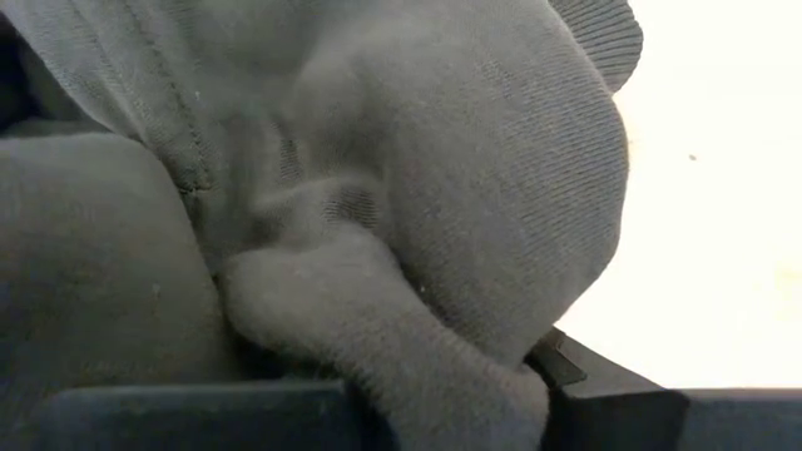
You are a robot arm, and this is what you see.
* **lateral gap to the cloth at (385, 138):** 0.5 inches left
